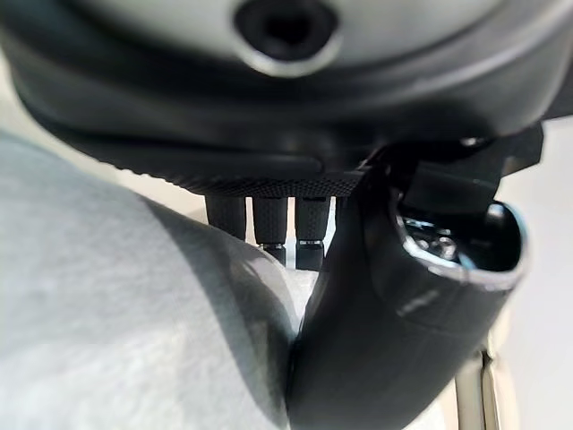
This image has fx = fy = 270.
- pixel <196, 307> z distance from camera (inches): 3
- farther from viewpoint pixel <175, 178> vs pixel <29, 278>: pixel <175, 178>
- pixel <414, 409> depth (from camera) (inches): 3
